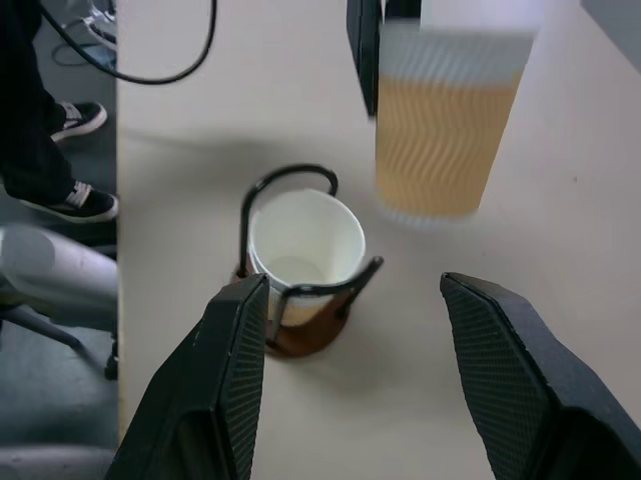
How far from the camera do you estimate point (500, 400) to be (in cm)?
7.2

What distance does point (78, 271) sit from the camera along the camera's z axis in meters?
0.471

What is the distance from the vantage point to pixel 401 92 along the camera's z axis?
162 millimetres

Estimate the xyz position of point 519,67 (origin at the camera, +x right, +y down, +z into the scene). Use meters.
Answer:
(0.078, -0.067, 0.150)

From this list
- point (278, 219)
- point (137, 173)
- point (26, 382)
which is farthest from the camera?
point (26, 382)

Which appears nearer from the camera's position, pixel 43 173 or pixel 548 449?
pixel 548 449

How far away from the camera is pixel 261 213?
255 mm

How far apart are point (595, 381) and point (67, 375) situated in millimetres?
1155

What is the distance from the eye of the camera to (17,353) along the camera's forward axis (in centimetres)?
96.0

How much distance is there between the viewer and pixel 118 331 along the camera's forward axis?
0.996ft

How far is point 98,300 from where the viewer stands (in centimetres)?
49.8

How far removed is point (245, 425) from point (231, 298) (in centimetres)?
2.4

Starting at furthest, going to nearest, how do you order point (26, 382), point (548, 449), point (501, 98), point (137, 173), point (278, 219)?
1. point (26, 382)
2. point (137, 173)
3. point (278, 219)
4. point (501, 98)
5. point (548, 449)

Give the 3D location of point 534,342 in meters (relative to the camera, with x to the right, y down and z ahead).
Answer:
(0.038, 0.018, 0.068)

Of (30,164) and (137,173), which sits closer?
(137,173)

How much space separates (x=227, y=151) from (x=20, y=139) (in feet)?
2.650

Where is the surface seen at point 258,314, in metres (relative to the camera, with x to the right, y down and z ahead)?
(-0.013, 0.016, 0.087)

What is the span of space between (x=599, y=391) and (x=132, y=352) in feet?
0.997

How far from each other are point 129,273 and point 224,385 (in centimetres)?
29.6

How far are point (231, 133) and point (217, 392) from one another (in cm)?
38.4

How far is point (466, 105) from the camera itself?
15.7 cm

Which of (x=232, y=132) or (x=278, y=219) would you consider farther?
(x=232, y=132)

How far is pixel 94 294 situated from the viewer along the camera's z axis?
1.607ft
